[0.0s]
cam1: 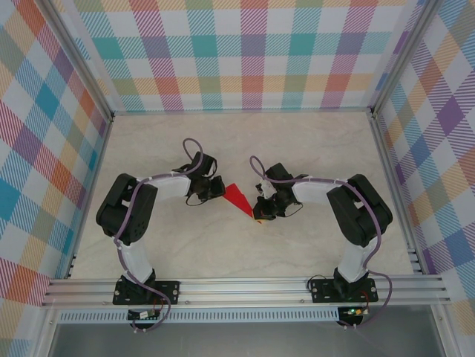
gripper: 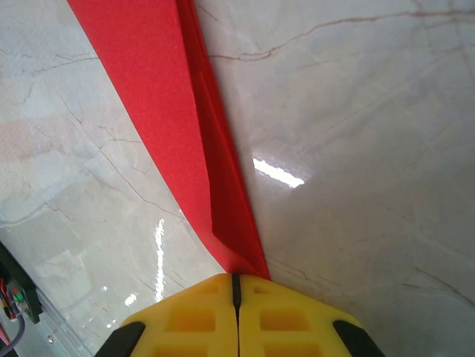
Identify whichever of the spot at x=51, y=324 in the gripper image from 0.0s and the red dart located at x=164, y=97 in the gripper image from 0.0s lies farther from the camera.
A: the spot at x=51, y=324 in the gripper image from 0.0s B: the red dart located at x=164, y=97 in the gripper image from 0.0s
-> A
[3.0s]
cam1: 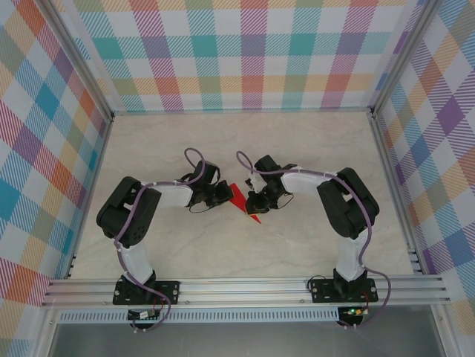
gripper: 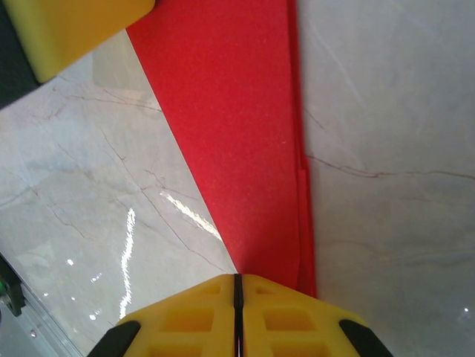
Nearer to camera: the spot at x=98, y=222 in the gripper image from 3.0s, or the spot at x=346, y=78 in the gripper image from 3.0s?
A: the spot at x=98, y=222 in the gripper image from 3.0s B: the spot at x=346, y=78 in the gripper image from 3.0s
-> B
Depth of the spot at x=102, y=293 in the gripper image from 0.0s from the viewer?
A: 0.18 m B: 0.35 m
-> A
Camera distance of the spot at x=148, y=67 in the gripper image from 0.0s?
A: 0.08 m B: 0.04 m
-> A
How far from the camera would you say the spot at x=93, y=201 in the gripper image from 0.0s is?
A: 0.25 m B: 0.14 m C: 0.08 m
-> B
